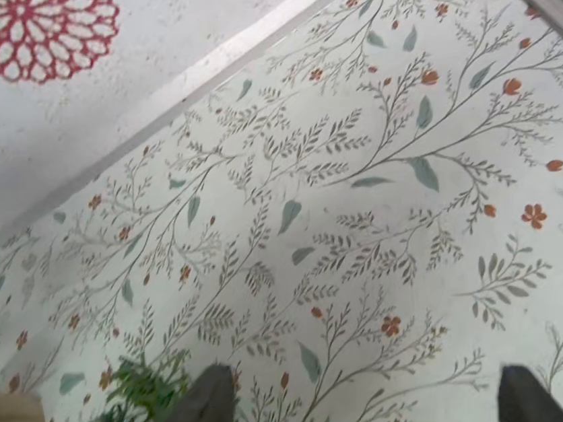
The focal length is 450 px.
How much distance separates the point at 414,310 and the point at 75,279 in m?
0.39

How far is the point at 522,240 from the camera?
0.994 ft

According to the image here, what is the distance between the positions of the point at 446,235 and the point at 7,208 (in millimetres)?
596

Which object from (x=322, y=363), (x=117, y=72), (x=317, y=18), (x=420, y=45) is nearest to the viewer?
(x=322, y=363)

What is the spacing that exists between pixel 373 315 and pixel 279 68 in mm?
277

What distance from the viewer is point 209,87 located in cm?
55.5

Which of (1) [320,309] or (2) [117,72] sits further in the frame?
(2) [117,72]

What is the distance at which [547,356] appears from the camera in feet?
0.91

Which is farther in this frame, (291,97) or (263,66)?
(263,66)

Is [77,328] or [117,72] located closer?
[77,328]

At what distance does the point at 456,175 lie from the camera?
0.34 metres

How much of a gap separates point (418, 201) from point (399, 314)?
0.08 m

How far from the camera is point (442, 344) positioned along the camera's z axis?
316 millimetres

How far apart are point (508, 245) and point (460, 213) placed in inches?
1.63

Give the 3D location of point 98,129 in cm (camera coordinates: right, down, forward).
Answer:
(-22.6, -10.2, 62.3)

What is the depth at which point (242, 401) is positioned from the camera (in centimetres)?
39.2

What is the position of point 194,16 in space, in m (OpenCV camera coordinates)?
(-0.099, -0.214, 0.530)

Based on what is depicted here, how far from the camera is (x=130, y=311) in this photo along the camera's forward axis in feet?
1.62

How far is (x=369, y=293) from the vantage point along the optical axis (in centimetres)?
35.8

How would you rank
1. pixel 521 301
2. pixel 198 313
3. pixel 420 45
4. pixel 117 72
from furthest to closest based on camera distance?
pixel 117 72 → pixel 198 313 → pixel 420 45 → pixel 521 301

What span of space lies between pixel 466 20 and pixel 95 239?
1.491 ft

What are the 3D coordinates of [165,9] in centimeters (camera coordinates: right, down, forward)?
(-12.8, -21.4, 51.7)

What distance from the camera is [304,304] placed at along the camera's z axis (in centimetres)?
38.7
